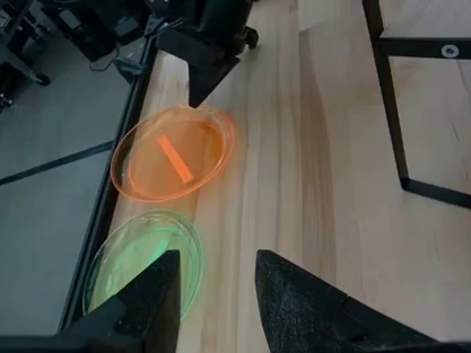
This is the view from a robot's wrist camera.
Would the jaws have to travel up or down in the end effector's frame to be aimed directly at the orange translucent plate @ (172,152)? Go down.
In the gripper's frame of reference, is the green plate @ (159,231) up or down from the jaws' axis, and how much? Move 11.3 cm down.
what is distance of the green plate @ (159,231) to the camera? Close to 41.6 cm.
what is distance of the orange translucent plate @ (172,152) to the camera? Close to 47.3 cm.
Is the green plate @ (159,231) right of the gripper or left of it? left
